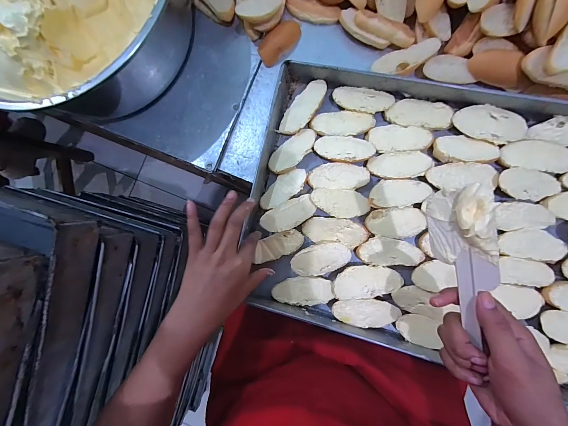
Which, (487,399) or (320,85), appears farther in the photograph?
(320,85)

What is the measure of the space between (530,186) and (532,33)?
204 mm

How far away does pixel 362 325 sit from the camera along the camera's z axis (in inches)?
14.72

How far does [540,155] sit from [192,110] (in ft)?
1.756

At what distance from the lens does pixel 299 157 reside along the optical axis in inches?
16.22

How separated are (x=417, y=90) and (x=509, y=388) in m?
0.369

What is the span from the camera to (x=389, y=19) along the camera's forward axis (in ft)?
1.322

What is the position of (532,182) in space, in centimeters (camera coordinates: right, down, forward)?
(33.9, -4.2, 36.3)

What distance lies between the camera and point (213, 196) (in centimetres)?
107.6

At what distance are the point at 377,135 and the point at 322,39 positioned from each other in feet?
0.646

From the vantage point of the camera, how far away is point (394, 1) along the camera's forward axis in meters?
0.405

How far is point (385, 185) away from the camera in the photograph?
39.1 cm

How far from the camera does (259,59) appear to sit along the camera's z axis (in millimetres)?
447

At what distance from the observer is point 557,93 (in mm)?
363

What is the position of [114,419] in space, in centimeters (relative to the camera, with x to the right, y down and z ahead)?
(-18.7, 22.7, 29.1)

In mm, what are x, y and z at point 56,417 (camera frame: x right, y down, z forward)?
(-296, 267, 344)

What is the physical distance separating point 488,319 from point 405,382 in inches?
7.85

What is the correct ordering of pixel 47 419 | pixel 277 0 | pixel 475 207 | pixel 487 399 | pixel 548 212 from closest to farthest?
pixel 475 207 < pixel 487 399 < pixel 47 419 < pixel 548 212 < pixel 277 0

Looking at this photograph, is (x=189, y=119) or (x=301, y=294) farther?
(x=189, y=119)

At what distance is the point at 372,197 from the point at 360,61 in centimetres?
23.2

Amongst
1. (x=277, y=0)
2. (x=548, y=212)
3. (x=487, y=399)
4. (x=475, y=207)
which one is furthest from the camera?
(x=277, y=0)

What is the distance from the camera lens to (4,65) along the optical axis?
13.22 inches
